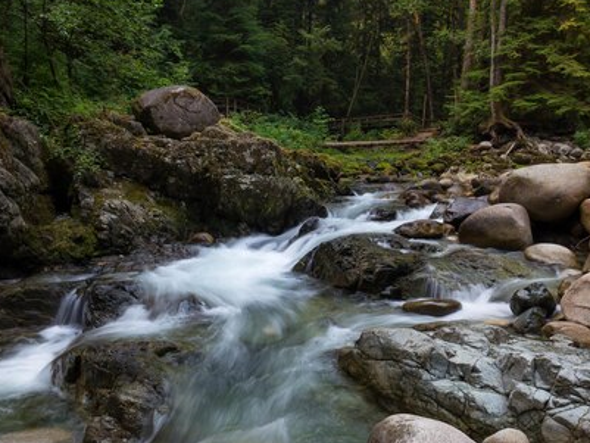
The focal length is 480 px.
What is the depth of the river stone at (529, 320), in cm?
503.1
